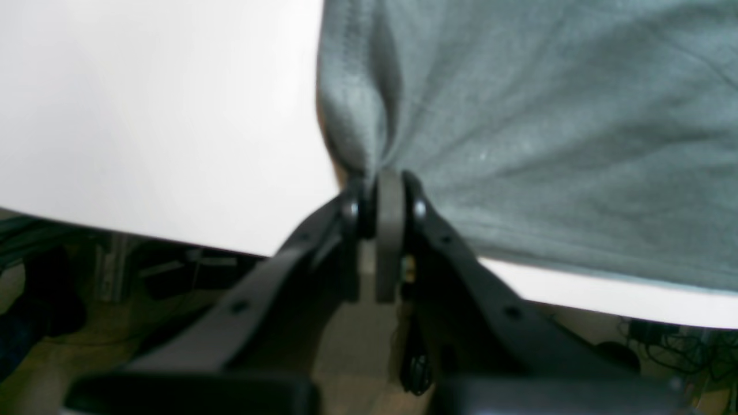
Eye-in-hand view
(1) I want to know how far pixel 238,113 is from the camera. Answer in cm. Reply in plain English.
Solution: Relative to the camera, pixel 238,113 sits at a depth of 10.7 centimetres.
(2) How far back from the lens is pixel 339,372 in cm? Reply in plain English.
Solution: In this image, the depth of pixel 339,372 is roughly 89.6 centimetres.
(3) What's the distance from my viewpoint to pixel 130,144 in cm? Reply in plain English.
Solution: The z-distance from the camera to pixel 130,144 is 10.4 centimetres.
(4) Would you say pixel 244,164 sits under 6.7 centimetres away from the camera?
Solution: no
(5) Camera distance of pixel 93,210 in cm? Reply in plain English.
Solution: The distance from the camera to pixel 93,210 is 10.5 centimetres.
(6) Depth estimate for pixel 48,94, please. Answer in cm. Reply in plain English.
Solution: The distance from the camera to pixel 48,94 comes out to 9.9 centimetres.
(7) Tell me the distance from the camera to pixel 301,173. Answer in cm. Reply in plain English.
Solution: Measured from the camera, pixel 301,173 is 11.3 centimetres away.
